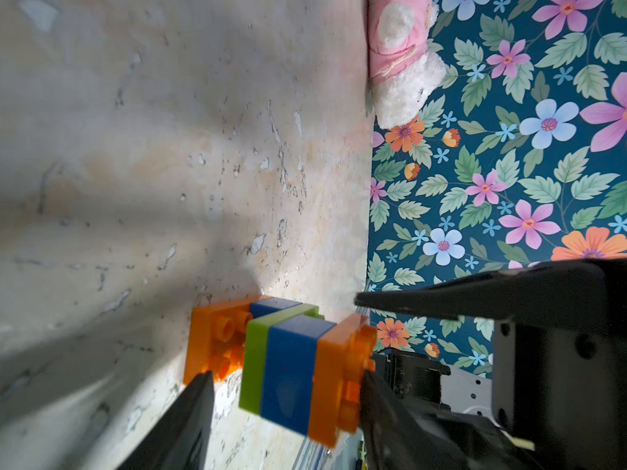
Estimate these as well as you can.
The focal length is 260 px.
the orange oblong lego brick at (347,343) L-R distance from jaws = Right 2.0 centimeters.
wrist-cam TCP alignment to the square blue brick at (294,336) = Right 0.1 centimeters, up 1.5 centimeters.
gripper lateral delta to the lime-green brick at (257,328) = Left 1.2 centimeters.
